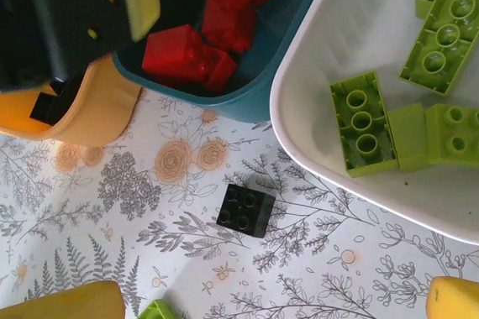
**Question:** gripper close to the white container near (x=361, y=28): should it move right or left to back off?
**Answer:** left

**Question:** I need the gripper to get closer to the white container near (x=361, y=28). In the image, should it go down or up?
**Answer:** up

